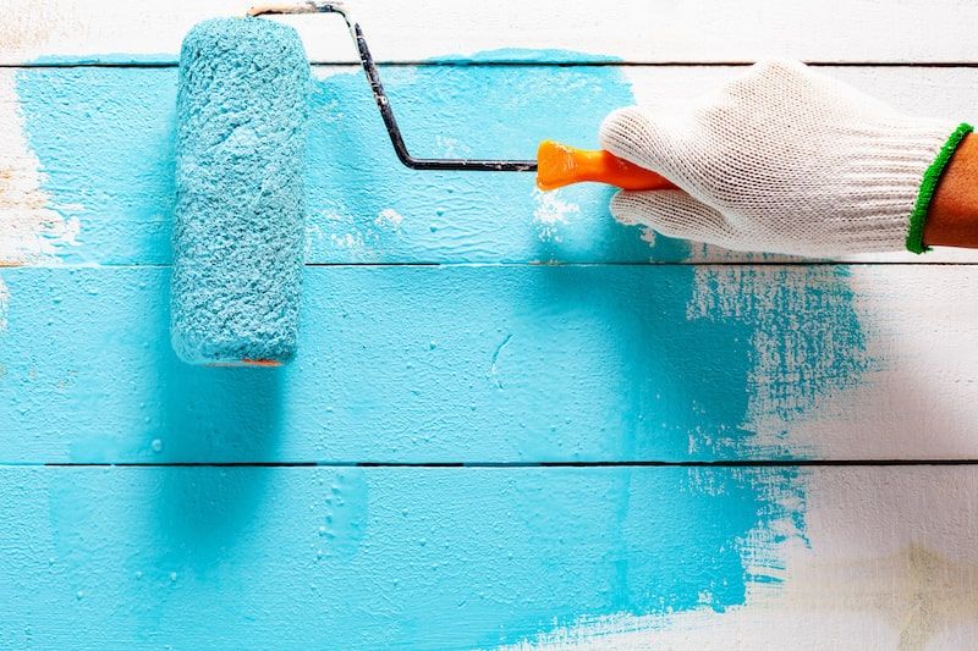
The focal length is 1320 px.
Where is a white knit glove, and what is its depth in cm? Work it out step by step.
Position in the image: (785, 167)
Opposite edges: (602, 142), (943, 167)
Size in pixels = √((943 - 602)² + (167 - 142)²) = 342 px
Actual size ≈ 17.5 cm
Depth = focal length × actual size / size in pixels = 1320 × 17.5 / 342 = 67.5 cm
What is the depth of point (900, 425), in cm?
73.7
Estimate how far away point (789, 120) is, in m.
0.677
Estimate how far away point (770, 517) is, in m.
0.731
